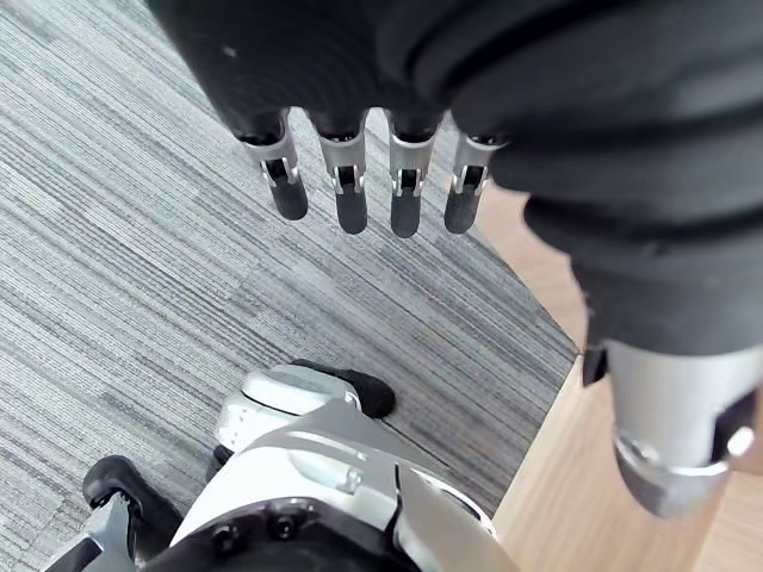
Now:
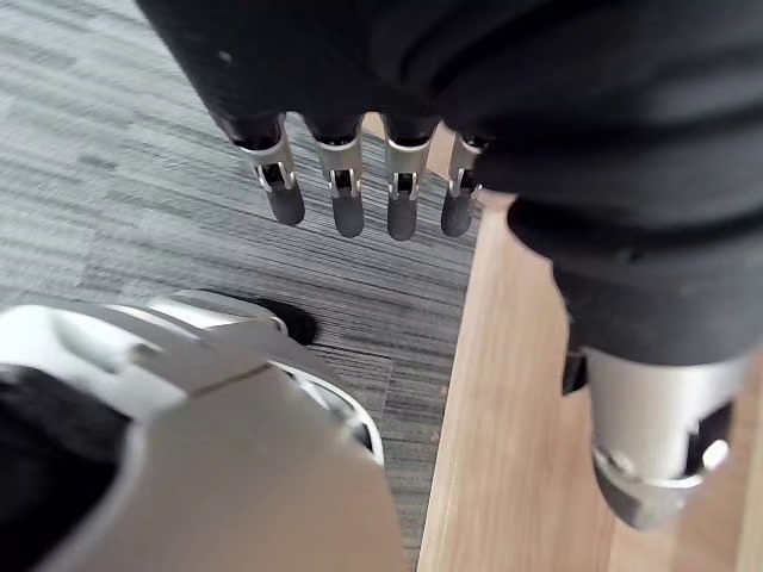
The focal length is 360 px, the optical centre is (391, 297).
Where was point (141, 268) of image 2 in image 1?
[276, 302]
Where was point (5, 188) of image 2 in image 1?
[208, 207]
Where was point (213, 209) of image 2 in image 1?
[349, 274]
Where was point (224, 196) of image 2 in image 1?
[361, 266]
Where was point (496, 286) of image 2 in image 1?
[570, 436]
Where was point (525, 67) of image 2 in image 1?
on the gripper
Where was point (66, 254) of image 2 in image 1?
[228, 272]
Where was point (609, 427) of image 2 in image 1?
on the gripper
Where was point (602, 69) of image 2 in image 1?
on the gripper
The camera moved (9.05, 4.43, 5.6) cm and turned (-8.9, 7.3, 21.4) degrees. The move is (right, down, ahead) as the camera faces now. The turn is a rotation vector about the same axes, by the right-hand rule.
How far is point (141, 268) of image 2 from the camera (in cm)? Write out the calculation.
Same point in image 1: (276, 302)
Lens distortion: small
Corrected for the turn = (276, 302) rotated by (8.9, -7.3, -21.4) degrees = (224, 299)
Shift in x = 224 - 141 = 83 px
Pixels from centre = 224 - 391 = -167 px
Depth = (focal length * move right - pixels from centre * move ahead) / shift = (360 * 9.05 - (-167) * 5.6) / 83 = (3258 - (-935.2)) / 83 = 4193.2 / 83 = 50.5 cm
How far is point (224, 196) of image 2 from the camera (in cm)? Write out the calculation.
Same point in image 1: (361, 266)
Lens distortion: small
Corrected for the turn = (361, 266) rotated by (8.9, -7.3, -21.4) degrees = (293, 231)
Shift in x = 293 - 224 = 69 px
Pixels from centre = 293 - 391 = -98 px
Depth = (focal length * move right - pixels from centre * move ahead) / shift = (360 * 9.05 - (-98) * 5.6) / 69 = (3258 - (-548.8)) / 69 = 3806.8 / 69 = 55.2 cm
